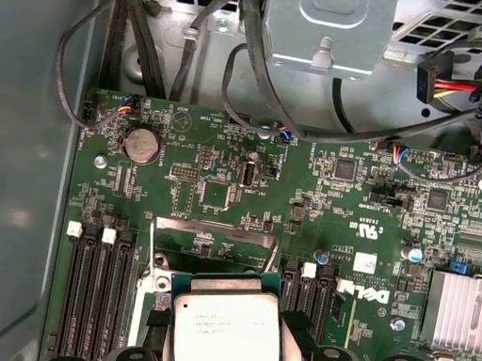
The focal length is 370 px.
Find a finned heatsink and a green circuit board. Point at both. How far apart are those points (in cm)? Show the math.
Finned heatsink: pixel (465, 306), depth ≈ 21.2 cm
Green circuit board: pixel (338, 202), depth ≈ 22.4 cm
Difference in the image plane ≈ 9.1 cm
Depth difference = 22.4 - 21.2 = 1.2 cm
Total distance = sqrt(difference in the image plane^2 + depth difference^2) = sqrt(9.1^2 + 1.2^2) = 9.2 cm
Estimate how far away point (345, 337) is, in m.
0.223
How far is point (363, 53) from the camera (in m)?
0.142
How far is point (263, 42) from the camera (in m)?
0.152
